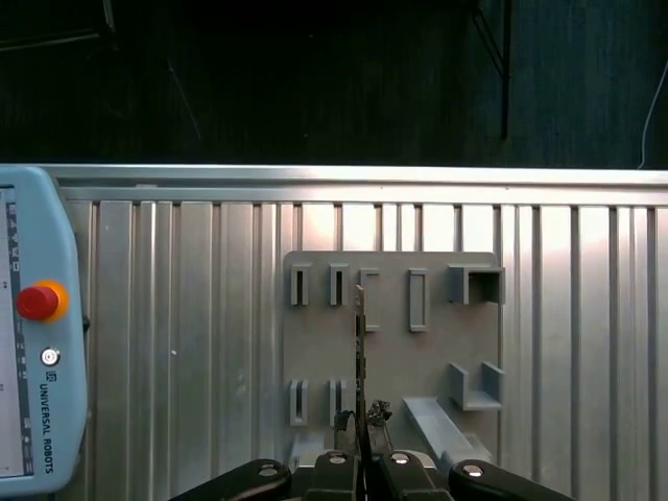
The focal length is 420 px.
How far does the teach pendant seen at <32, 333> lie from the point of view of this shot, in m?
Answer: 0.363
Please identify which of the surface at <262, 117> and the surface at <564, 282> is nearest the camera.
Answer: surface at <564, 282>
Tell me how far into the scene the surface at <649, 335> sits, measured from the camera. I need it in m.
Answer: 0.412
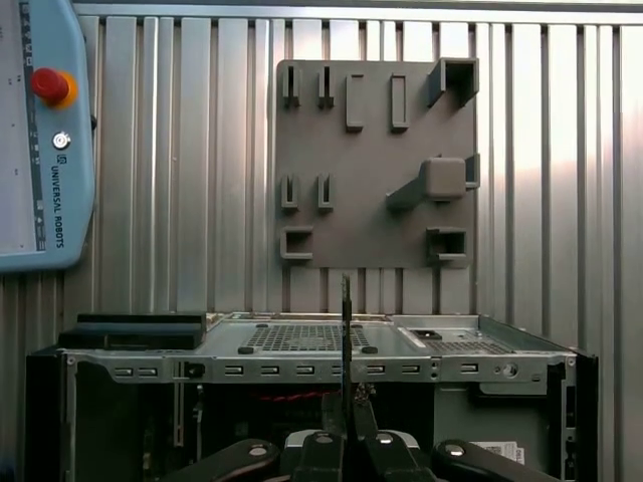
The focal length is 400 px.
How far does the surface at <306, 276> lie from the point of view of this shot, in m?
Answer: 0.416
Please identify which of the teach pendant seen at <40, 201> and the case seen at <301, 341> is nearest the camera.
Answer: case
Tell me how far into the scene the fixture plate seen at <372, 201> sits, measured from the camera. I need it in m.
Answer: 0.414
